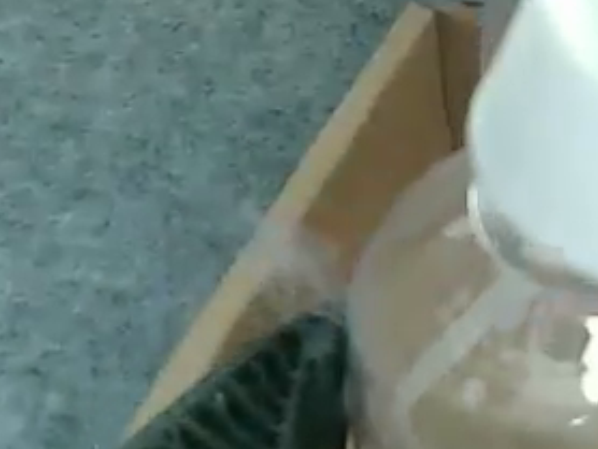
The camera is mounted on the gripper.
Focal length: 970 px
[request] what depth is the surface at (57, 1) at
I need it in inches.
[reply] About 9.9 inches
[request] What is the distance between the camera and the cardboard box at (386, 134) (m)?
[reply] About 0.177 meters
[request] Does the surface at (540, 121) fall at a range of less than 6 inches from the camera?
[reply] Yes
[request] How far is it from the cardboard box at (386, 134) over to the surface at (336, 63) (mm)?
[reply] About 61 millimeters
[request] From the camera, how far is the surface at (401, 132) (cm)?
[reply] About 18.2 centimeters
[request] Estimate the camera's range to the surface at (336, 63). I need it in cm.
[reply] About 23.3 centimeters
